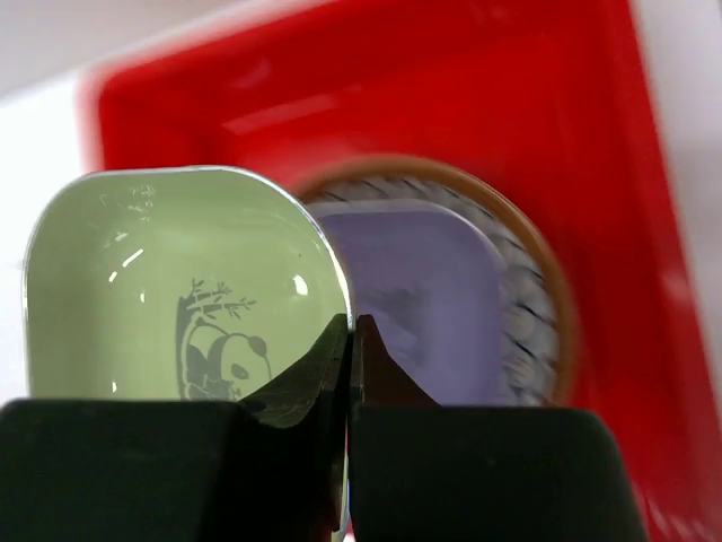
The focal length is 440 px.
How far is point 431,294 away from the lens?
25.8 cm

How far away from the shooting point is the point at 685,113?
0.247m

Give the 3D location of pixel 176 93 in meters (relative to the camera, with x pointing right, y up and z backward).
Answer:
(-0.119, 0.107, -0.269)

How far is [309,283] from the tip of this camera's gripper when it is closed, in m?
0.032

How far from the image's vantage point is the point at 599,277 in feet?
0.808

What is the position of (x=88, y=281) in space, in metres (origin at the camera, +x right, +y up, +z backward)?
(-0.118, -0.006, -0.183)

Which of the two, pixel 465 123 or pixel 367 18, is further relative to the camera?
pixel 465 123

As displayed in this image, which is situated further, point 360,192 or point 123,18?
point 123,18

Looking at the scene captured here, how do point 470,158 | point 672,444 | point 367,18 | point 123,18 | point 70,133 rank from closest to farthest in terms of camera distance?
point 672,444 → point 367,18 → point 470,158 → point 123,18 → point 70,133

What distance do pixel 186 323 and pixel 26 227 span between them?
0.278 m

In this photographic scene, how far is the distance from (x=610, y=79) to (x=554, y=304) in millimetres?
108

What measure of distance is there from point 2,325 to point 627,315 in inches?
18.18

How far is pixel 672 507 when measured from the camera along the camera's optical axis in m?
0.209

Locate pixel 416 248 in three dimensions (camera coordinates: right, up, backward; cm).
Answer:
(2.7, 1.1, -26.1)

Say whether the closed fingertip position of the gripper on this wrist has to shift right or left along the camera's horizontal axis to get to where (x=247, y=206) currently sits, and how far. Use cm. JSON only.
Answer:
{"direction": "left", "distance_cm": 4.1}

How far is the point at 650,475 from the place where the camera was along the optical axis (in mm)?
226

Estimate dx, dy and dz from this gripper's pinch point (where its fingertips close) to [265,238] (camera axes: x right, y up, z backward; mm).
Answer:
(-36, 31, -26)

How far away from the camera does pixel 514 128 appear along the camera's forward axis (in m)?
0.265

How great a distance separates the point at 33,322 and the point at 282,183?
170 millimetres

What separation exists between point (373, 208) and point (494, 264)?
7.7 centimetres

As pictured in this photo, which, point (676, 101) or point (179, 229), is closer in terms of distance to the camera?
point (179, 229)

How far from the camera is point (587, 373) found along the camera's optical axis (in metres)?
0.250

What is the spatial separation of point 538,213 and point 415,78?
11.5cm

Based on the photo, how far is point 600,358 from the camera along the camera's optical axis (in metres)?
0.248

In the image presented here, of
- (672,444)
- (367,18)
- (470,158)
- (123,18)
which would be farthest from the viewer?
(123,18)

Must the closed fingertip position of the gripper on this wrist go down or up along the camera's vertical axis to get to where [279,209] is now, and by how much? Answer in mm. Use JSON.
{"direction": "up", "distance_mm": 41}

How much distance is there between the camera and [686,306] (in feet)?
0.592
